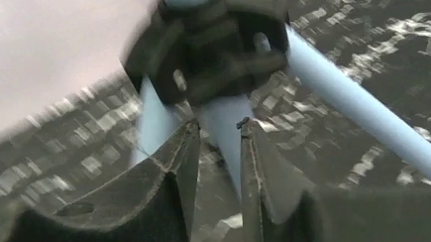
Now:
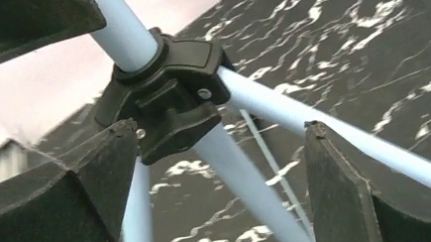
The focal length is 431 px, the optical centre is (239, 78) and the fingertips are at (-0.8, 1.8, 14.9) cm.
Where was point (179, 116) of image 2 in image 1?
[239, 61]
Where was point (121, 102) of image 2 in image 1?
[167, 42]
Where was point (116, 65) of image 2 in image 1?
out of view
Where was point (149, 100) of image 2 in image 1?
[208, 40]
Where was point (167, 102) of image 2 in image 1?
[222, 46]
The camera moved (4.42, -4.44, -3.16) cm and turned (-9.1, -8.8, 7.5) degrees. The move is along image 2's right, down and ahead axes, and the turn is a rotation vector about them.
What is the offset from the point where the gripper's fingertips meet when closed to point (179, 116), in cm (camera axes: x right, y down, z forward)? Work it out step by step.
Match in image 1: (239, 61)
Lens distortion: small
With the camera's turn undone = (239, 61) rotated by (9.1, 8.8, -7.5) degrees = (299, -13)
Disparity in y = -13 − 116 = -129 px
Pixels from centre = -13 − 78 = -91 px
Depth = (focal length × move down − pixels from centre × move ahead) / disparity = (431 × (-4.44) − (-91) × (-3.16)) / (-129) = (-1913.64 − 287.56) / (-129) = -2201.2 / (-129) = 17.1 cm
Right of the camera = (x − centre x) × depth / focal length = (179 − 239) × 17.1 / 431 = -2.4 cm
Down from the camera = (y − centre y) × depth / focal length = (116 − 78) × 17.1 / 431 = 1.5 cm
Offset = (right, down, depth) − fingertips = (-2.4, 1.5, 17.1) − (-0.8, 1.8, 14.9) = (-1.6, -0.3, 2.2) cm
Is that point where the fingertips would close? no
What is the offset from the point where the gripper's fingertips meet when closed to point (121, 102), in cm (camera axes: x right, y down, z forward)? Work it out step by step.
Match in image 1: (167, 42)
Lens distortion: small
With the camera's turn undone = (167, 42) rotated by (9.1, 8.8, -7.5) degrees = (224, -22)
Disparity in y = -22 − 102 = -124 px
Pixels from centre = -22 − 78 = -100 px
Depth = (focal length × move down − pixels from centre × move ahead) / disparity = (431 × (-4.44) − (-100) × (-3.16)) / (-124) = (-1913.64 − 316) / (-124) = -2229.64 / (-124) = 18.0 cm
Right of the camera = (x − centre x) × depth / focal length = (121 − 239) × 18.0 / 431 = -4.9 cm
Down from the camera = (y − centre y) × depth / focal length = (102 − 78) × 18.0 / 431 = 1.0 cm
Offset = (right, down, depth) − fingertips = (-4.9, 1.0, 18.0) − (-0.8, 1.8, 14.9) = (-4.1, -0.8, 3.1) cm
Is that point where the fingertips would close? no
